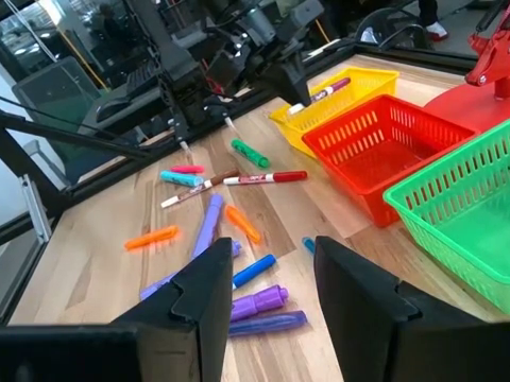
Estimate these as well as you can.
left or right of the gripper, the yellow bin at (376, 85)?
right
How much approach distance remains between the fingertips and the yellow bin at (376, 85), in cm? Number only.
39.6
